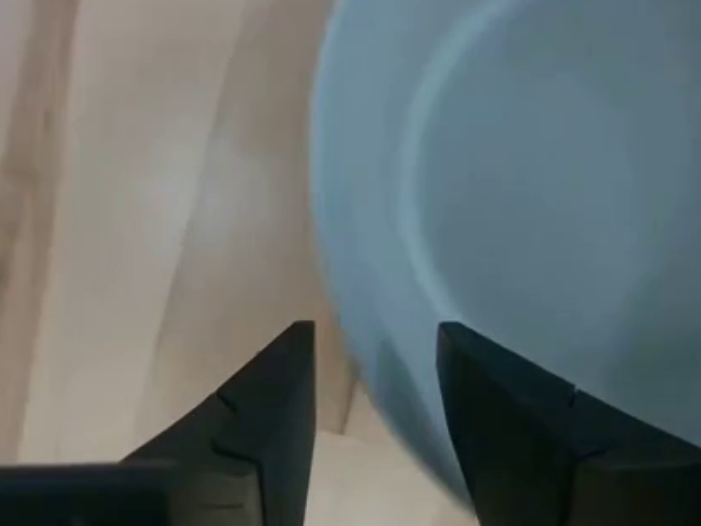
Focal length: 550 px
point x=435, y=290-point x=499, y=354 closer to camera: Point x=499, y=354
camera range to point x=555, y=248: 14.9 centimetres
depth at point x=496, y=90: 14.5 centimetres
